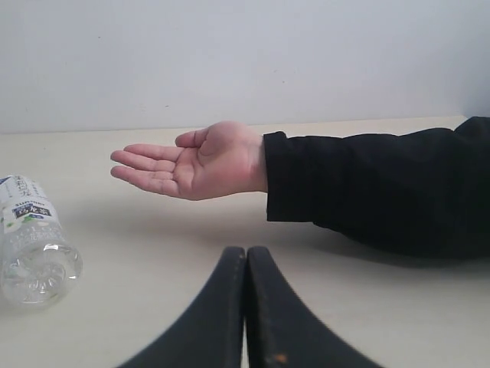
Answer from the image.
How far forward until the jaws are level with the bottle at (x=41, y=267) in centimetres?
=> about 18.6 cm
tcp to the black sleeve at (x=409, y=195) along the approach axis, how far
[centimetres]
=> about 19.6 cm
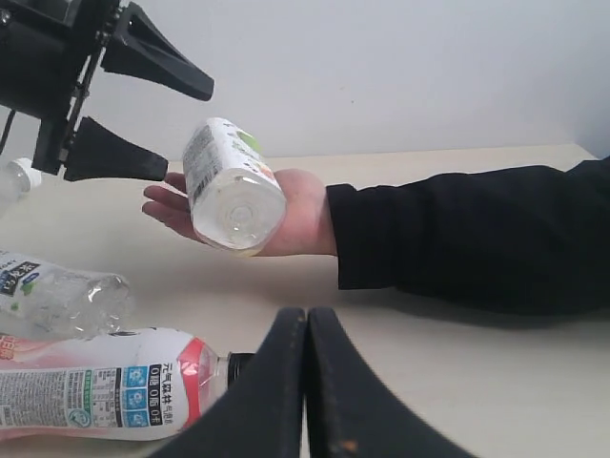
How far forward until the jaws are level with the bottle at (x=235, y=196) in centimetres?
=> about 16.9 cm
tcp to the black sleeve at (x=513, y=240) along the approach axis, how far
[centimetres]
=> about 20.7 cm
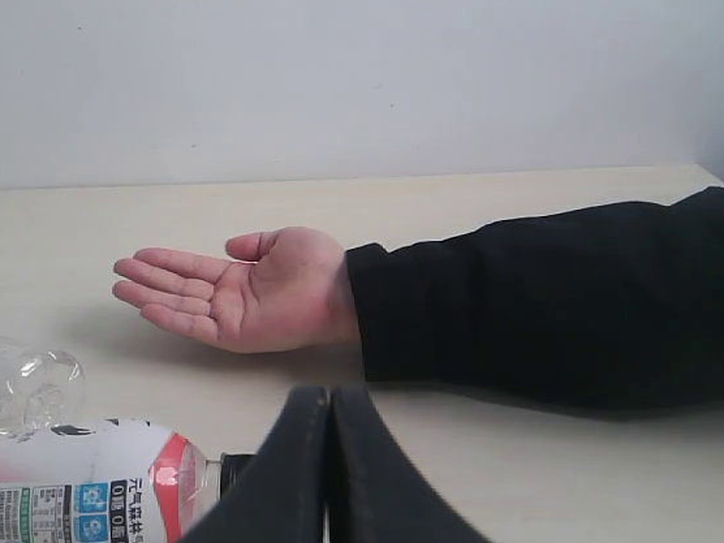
How far forward until the jaws are level with the black sleeve at (x=600, y=307) in centimetres?
=> about 20.6 cm
tcp to the bottle at (x=87, y=499) along the approach axis, how far
[centimetres]
=> about 9.9 cm
